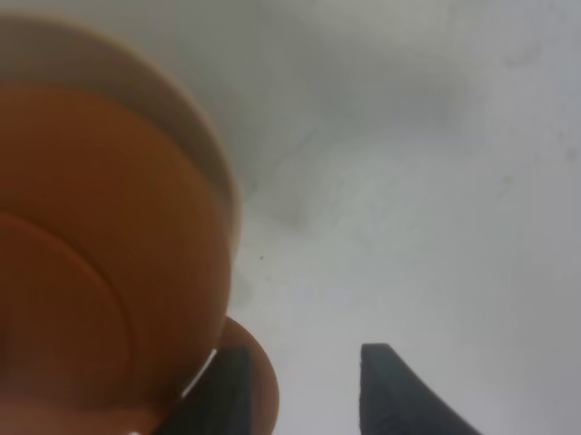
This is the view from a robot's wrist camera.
Check: point (352, 378) nearer than 0.4 m to camera? Answer yes or no.
Yes
I want to know how far point (208, 158) is from point (168, 60). I need it in m.
0.027 m
Where along the depth axis is point (416, 124), counting from the camera, in m?
0.154 m
Find the distance between point (393, 294) and the camera. I need it in m.
0.181 m
Roughly how far is point (416, 124) from point (425, 140) in the actual scene, in m?
0.006 m
Can you tell how far point (313, 204) is from the camera, in m?
0.164 m
